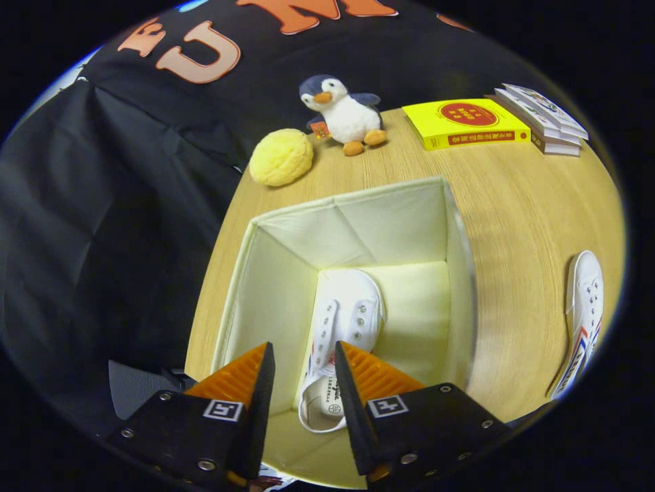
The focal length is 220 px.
Prompt: What is the distance between the camera and the yellow round plush at [281, 157]? I need it in cm.
Response: 44.8

Prompt: Measure the straight-line distance from point [172, 228] to the storage box at [272, 274]. I need it in cm.
Response: 81.0

Prompt: the depth at the penguin toy at [343, 112]? I need it in cm.
Response: 39.8

Prompt: Calculate the distance from the yellow round plush at [281, 157] to the penguin toy at [343, 112]. I need it in cm.
Response: 18.0

Prompt: How far does the storage box at [272, 274] lie from the point of view of this shot? I need it in cm.
Response: 23.9

Prompt: Point [479, 175] vs point [435, 317]: is the first one nearer the camera?
Response: No

